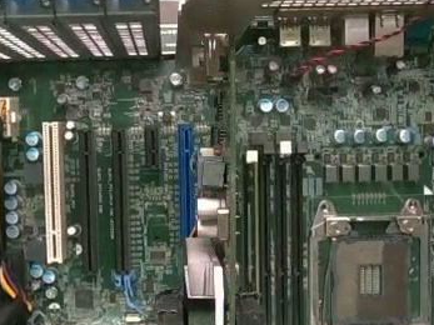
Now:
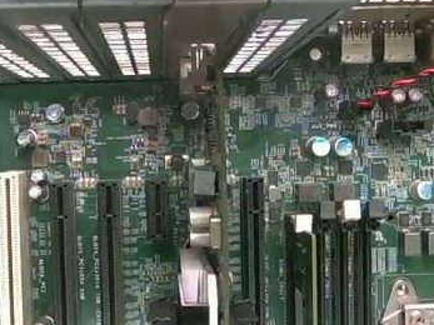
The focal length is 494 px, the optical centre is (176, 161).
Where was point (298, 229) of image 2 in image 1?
[248, 161]
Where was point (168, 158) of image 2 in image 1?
[160, 113]
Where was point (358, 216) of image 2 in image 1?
[289, 152]
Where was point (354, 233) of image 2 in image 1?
[290, 166]
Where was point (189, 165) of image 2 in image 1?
[175, 119]
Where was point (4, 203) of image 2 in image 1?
[48, 143]
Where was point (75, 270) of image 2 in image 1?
[96, 192]
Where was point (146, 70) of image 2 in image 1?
[145, 52]
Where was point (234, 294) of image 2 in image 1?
hidden
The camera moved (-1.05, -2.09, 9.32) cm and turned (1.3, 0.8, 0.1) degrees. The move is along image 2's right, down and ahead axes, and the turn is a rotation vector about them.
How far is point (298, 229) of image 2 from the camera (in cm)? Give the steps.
Same point in image 1: (248, 161)
Lens distortion: small
Without the rotation = (248, 161) rotated by (-1.3, -0.8, -0.1) degrees = (241, 172)
Shift in x = 241 − 298 = -57 px
Pixels from centre = 241 − 176 = 65 px
Depth = (focal length × move right − pixels from centre × move ahead) ÷ shift = (494 × (-1.05) − 65 × 9.32) ÷ (-57) = (-518.7 − 605.8) ÷ (-57) = -1124.5 ÷ (-57) = 19.7 cm
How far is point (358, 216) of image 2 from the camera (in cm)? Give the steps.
Same point in image 1: (289, 152)
Lens distortion: small
Without the rotation = (289, 152) rotated by (-1.3, -0.8, -0.1) degrees = (282, 163)
Shift in x = 282 − 358 = -76 px
Pixels from centre = 282 − 176 = 106 px
Depth = (focal length × move right − pixels from centre × move ahead) ÷ shift = (494 × (-1.05) − 106 × 9.32) ÷ (-76) = (-518.7 − 987.92) ÷ (-76) = -1506.62 ÷ (-76) = 19.8 cm
